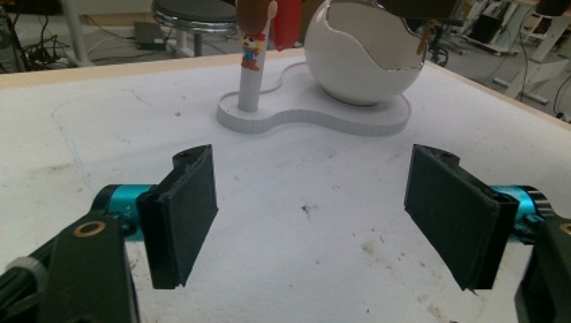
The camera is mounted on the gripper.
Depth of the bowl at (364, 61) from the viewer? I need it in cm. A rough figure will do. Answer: 28 centimeters.
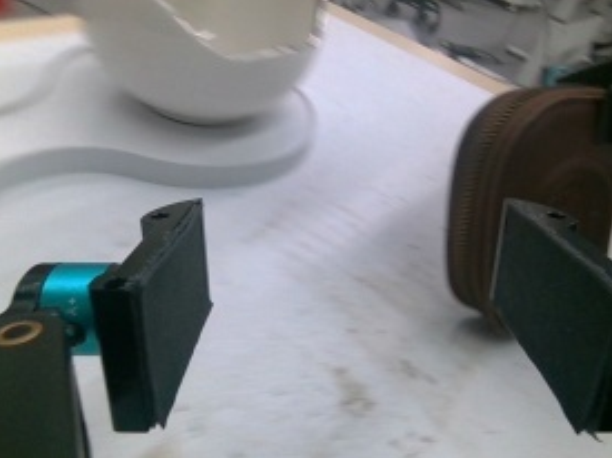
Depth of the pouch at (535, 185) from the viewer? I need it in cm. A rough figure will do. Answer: 20 centimeters.
